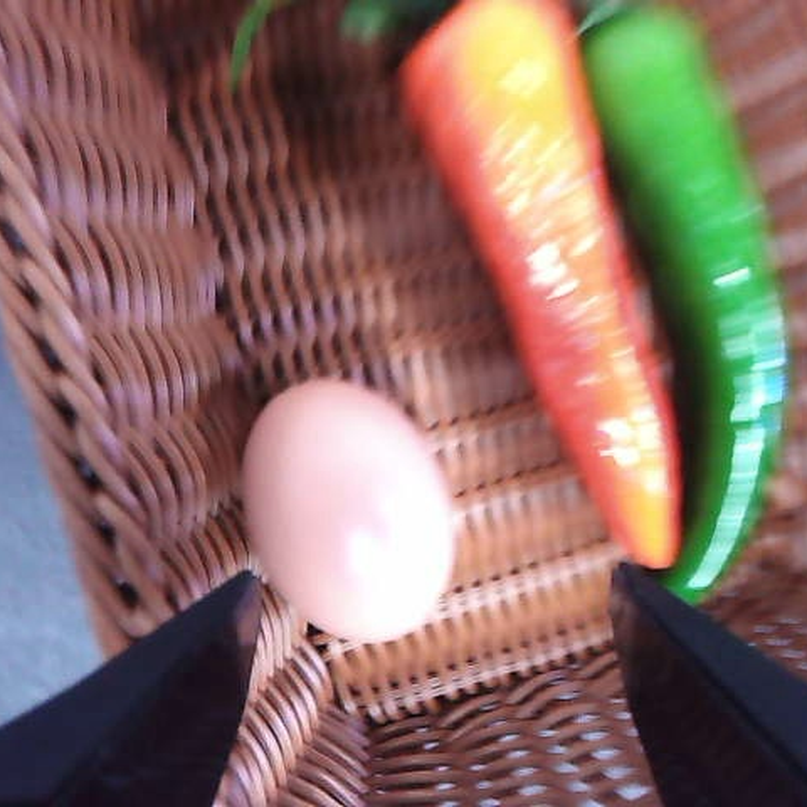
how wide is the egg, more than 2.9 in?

nope

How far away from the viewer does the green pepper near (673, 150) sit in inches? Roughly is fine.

approximately 7 in

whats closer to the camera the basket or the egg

the egg

